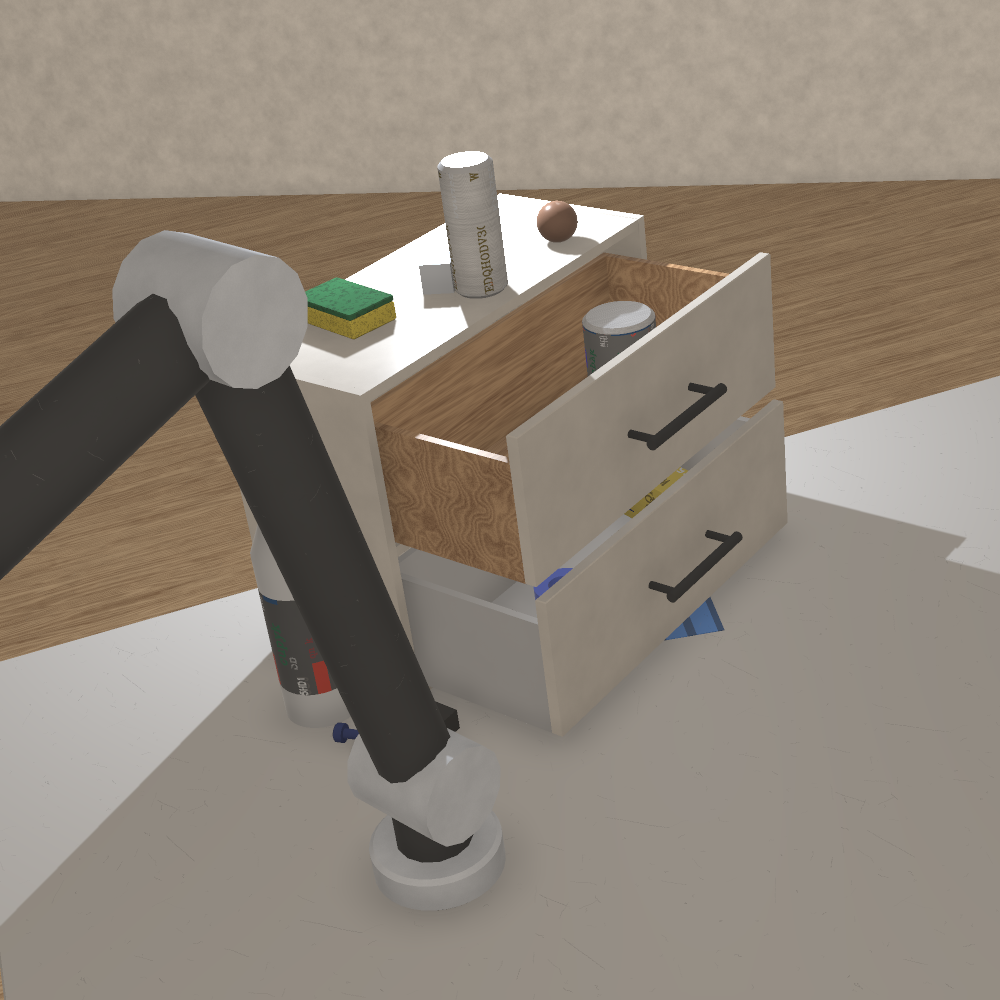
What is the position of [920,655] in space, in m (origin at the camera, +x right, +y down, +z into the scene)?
(0.407, 0.151, 1.611)

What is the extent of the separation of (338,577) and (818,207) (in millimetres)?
3650

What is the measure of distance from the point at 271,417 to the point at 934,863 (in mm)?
672

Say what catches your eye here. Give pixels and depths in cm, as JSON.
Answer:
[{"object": "can", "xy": [473, 224], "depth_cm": 158.4}, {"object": "block", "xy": [436, 273], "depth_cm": 163.8}]

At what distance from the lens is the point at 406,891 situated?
4.526 feet

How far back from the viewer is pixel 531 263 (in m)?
1.688

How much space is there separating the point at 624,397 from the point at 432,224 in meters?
3.421

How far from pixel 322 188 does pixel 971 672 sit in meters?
3.906

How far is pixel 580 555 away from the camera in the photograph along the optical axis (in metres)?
1.812

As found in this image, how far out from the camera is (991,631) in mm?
1630

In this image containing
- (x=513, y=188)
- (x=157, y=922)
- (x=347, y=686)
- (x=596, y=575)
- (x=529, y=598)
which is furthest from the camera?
(x=513, y=188)

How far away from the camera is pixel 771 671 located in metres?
1.617

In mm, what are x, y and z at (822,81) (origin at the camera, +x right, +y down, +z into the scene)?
(895, -1162, 4615)

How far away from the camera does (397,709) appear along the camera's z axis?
128.9 cm

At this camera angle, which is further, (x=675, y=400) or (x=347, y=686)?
(x=675, y=400)

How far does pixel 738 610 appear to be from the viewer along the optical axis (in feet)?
5.617

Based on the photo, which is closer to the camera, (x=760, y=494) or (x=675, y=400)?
(x=675, y=400)

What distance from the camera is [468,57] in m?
4.840
